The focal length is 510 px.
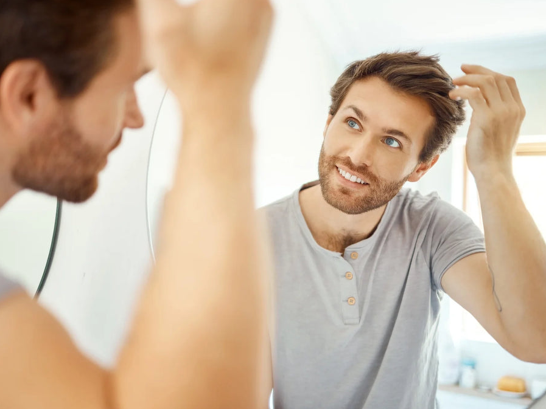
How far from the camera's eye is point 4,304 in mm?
288

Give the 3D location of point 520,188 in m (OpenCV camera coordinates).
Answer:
(0.23, -0.01, 0.47)

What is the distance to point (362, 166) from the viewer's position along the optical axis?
48 centimetres

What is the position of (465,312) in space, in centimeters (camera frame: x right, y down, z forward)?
(18, 10, 49)

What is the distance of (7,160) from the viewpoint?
0.41 m

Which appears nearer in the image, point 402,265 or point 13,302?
point 13,302

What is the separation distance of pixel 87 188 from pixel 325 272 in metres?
0.25

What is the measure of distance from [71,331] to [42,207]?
0.16 metres

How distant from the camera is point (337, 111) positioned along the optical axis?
50 cm

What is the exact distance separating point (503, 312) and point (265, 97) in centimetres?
31

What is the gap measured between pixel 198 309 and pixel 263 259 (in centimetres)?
5

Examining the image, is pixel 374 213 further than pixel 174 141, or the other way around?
pixel 174 141

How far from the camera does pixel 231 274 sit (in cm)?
29

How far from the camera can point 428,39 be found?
0.51 m

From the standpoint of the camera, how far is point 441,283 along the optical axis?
49 centimetres

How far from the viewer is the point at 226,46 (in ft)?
1.01

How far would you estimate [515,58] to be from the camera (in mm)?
492

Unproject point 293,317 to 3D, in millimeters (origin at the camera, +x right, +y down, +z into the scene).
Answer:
(21, 117, 524)

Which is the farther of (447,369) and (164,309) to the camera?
(447,369)

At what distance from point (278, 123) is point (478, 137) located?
0.65 feet

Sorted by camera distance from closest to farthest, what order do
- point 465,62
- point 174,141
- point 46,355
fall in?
point 46,355 → point 465,62 → point 174,141

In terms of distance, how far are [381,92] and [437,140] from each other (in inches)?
2.7

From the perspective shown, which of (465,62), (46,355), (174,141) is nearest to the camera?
(46,355)
